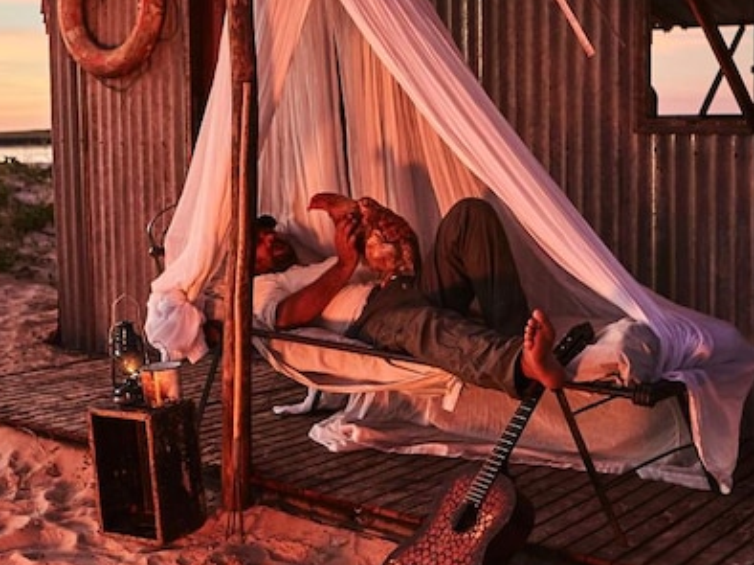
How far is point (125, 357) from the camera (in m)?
4.016
